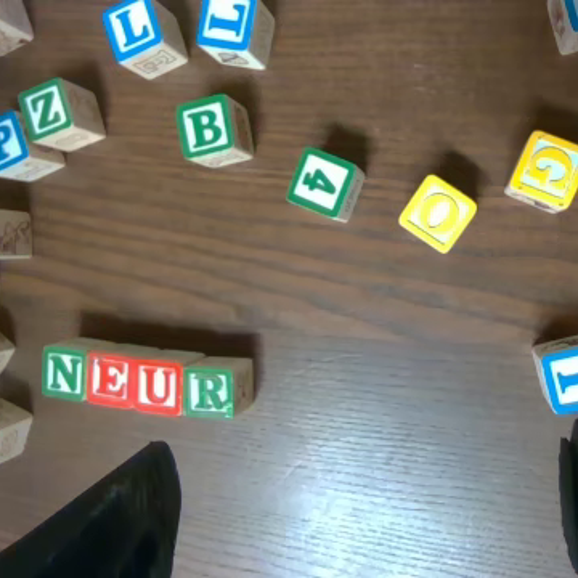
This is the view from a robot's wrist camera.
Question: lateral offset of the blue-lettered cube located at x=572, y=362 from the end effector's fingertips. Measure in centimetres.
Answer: 10.3 centimetres to the right, approximately.

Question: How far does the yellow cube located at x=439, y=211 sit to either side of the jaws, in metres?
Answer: From here, 0.039 metres to the right.

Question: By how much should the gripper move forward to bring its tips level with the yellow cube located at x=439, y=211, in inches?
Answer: 7.1 inches.

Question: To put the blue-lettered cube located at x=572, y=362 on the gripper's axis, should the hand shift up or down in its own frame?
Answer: Move down.

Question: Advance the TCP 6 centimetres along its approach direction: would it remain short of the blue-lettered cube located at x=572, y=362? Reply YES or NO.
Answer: YES

